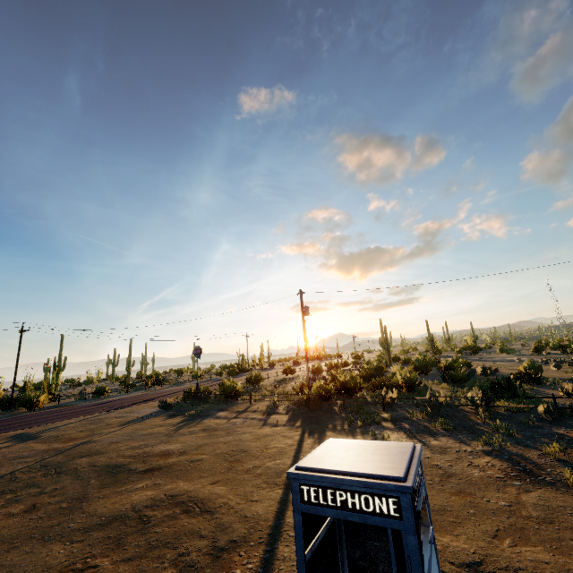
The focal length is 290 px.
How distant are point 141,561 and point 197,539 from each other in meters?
1.08

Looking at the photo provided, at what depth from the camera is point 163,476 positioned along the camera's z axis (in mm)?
9516

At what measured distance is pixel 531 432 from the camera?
1130 centimetres

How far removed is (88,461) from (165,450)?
284 cm

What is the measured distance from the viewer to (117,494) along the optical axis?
27.8 ft

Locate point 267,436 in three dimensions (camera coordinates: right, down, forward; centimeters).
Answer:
(-89, 693, 1324)

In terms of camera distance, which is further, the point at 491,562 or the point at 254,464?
the point at 254,464

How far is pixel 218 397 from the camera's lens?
25078 mm

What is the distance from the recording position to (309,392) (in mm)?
20344

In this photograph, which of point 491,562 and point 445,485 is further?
point 445,485

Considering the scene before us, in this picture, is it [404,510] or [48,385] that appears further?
[48,385]

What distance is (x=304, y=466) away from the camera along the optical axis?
2.53 meters

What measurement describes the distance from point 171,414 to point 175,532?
14.9m

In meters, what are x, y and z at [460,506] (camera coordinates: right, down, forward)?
(4.06, 5.12, 6.68)

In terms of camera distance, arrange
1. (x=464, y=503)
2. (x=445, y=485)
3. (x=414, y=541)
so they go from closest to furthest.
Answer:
(x=414, y=541) < (x=464, y=503) < (x=445, y=485)

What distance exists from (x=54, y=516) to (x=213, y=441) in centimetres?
617

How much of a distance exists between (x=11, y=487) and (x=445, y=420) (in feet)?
55.1

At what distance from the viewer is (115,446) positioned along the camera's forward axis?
42.8 ft

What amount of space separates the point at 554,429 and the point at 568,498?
6408mm

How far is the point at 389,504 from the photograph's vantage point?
2.13 meters

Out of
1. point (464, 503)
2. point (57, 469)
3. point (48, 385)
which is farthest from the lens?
point (48, 385)

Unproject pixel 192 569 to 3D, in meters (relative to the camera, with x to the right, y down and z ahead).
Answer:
(-1.72, 5.21, 5.27)

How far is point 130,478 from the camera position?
31.4 feet
